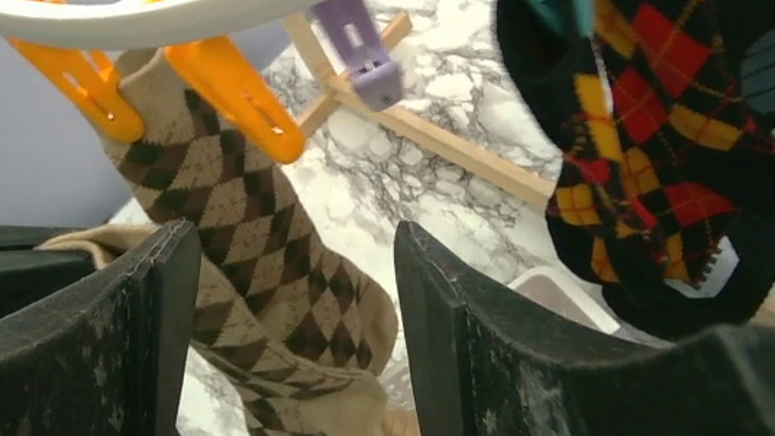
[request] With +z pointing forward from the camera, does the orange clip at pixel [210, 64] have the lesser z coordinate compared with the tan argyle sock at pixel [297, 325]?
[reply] yes
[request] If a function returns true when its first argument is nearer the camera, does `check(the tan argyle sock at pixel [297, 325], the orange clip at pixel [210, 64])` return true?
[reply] no
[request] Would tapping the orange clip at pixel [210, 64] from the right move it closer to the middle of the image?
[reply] no
